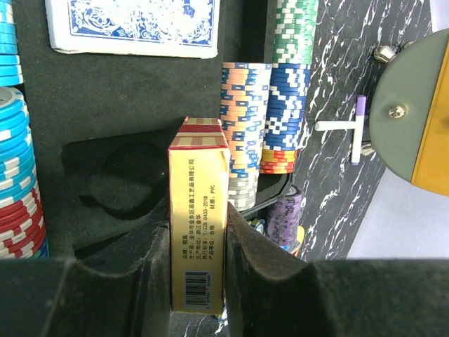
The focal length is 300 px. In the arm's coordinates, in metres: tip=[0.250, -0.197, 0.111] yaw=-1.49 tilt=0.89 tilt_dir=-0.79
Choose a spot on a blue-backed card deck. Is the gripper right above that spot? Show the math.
Blue-backed card deck: pixel (126, 27)
Going straight down, the gripper lands at: (129, 173)
Offset right in the picture: about -0.011 m
Offset up in the picture: about 0.081 m
Picture right, in the arm's axes = (cos(yaw), sin(yaw)) = (cos(-1.49), sin(-1.49)) = (0.081, -0.997)
Picture up, in the arm's axes = (-sin(yaw), cos(yaw)) = (0.997, 0.081)
Move = offset right * picture right + offset up * picture up = -0.011 * (0.081, -0.997) + 0.081 * (0.997, 0.081) = (0.080, 0.018) m
New position = tip + move = (0.250, -0.197) + (0.080, 0.018) = (0.330, -0.179) m
Length of the move = sqrt(0.080^2 + 0.018^2) = 0.082 m
Lined up (within 0.02 m)? 0.082 >= 0.02, so no
